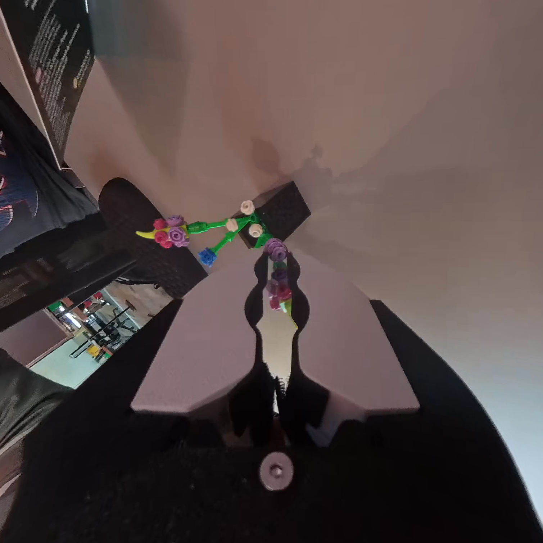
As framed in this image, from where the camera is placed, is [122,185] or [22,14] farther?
[122,185]

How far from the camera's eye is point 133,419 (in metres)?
0.063

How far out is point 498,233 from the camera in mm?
124

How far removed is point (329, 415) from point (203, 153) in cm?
19.5

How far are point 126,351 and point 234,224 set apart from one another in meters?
0.101

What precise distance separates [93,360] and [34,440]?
564.5 centimetres

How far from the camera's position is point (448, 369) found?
2.83 inches

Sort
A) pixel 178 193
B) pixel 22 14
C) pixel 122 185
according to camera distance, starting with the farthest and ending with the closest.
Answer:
pixel 122 185 > pixel 178 193 > pixel 22 14

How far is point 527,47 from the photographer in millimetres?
86

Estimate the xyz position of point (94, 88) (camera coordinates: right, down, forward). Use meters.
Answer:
(-0.144, -0.149, 0.241)

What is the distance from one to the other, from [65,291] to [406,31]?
644 millimetres

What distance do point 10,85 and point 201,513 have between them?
18.77 inches

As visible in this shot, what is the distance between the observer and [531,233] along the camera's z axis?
0.381 ft

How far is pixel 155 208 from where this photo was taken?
0.316 meters

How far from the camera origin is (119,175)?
12.46 inches

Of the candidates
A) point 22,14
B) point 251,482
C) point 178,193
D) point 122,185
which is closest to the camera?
point 251,482

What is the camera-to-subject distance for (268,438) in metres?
0.131

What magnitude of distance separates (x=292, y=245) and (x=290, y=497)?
0.586ft

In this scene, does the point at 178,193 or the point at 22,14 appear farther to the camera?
the point at 178,193

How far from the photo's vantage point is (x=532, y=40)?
8.4cm

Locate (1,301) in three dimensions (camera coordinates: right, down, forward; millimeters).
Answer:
(-469, 51, 523)

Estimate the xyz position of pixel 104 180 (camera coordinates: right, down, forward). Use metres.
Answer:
(-0.198, -0.108, 0.351)

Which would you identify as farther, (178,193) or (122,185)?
(122,185)
